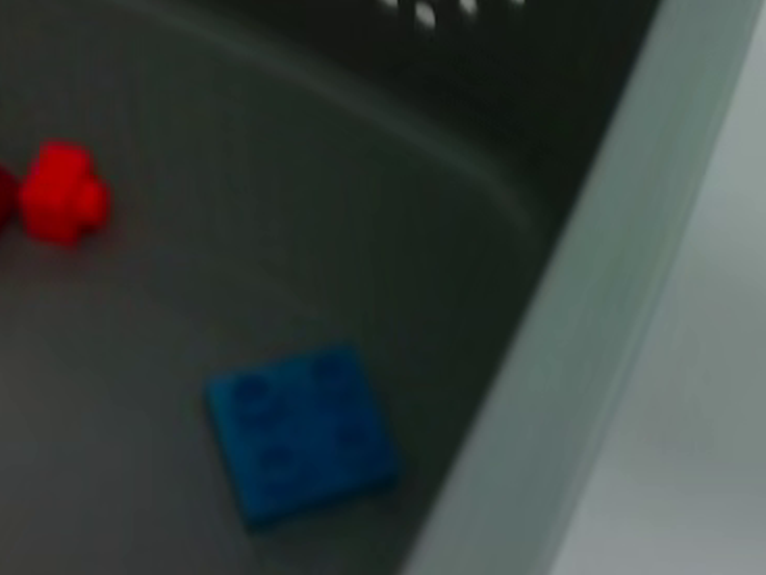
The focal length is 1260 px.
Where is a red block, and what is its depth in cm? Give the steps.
Location: (63, 188)
Opposite edges: (63, 142), (63, 244)
Size in the image = 244 − 142 = 102 px
Real size ≈ 2.2 cm
Depth = focal length × real size / size in the image = 1260 × 2.2 / 102 = 27.2 cm
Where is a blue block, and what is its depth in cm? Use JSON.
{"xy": [304, 434], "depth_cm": 26.0}
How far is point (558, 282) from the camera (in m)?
0.116
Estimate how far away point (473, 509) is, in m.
0.103
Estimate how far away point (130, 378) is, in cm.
26.6
